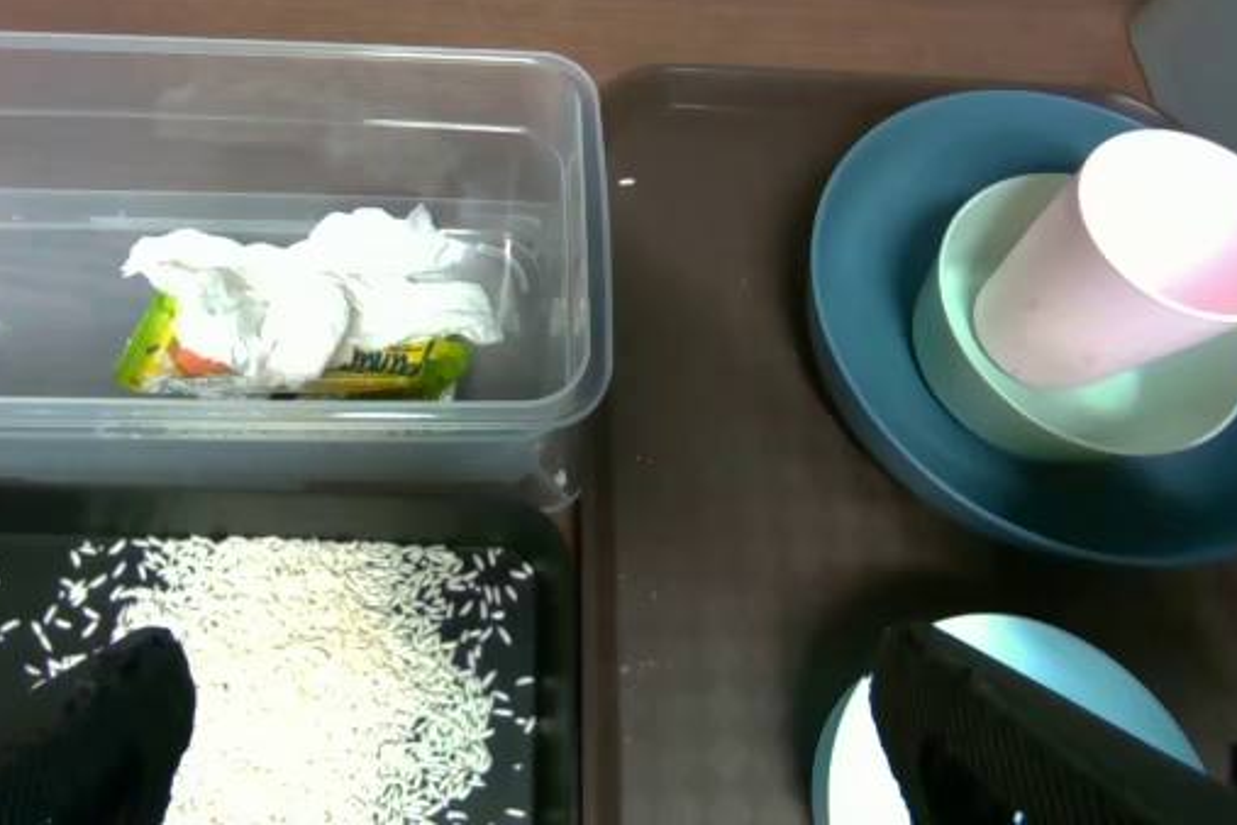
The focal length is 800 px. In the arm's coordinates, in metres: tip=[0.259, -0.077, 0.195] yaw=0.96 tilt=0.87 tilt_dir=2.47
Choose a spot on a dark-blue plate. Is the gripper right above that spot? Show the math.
Dark-blue plate: pixel (1189, 506)
Going straight down, the gripper lands at: (483, 711)
Error right in the picture ≈ 0.260 m
Error up in the picture ≈ 0.070 m
Picture right, in the arm's axes = (cos(yaw), sin(yaw)) = (cos(0.96), sin(0.96)) = (0.574, 0.819)
Picture up, in the arm's axes = (-sin(yaw), cos(yaw)) = (-0.819, 0.574)
Move = error right × picture right + error up × picture up = 0.260 × (0.574, 0.819) + 0.070 × (-0.819, 0.574) = (0.092, 0.253) m
Target = tip + move = (0.259, -0.077) + (0.092, 0.253) = (0.351, 0.176) m
Length of the move = √(0.092² + 0.253²) = 0.269 m
Lined up (within 0.02 m)? 0.269 ≥ 0.02, so no
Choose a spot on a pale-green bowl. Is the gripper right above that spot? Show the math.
Pale-green bowl: pixel (1150, 411)
Going straight down, the gripper lands at: (483, 711)
Error right in the picture ≈ 0.254 m
Error up in the picture ≈ 0.107 m
Picture right, in the arm's axes = (cos(yaw), sin(yaw)) = (cos(0.96), sin(0.96)) = (0.574, 0.819)
Picture up, in the arm's axes = (-sin(yaw), cos(yaw)) = (-0.819, 0.574)
Move = error right × picture right + error up × picture up = 0.254 × (0.574, 0.819) + 0.107 × (-0.819, 0.574) = (0.058, 0.269) m
Target = tip + move = (0.259, -0.077) + (0.058, 0.269) = (0.317, 0.192) m
Length of the move = √(0.058² + 0.269²) = 0.275 m
Lined up (within 0.02 m)? 0.275 ≥ 0.02, so no
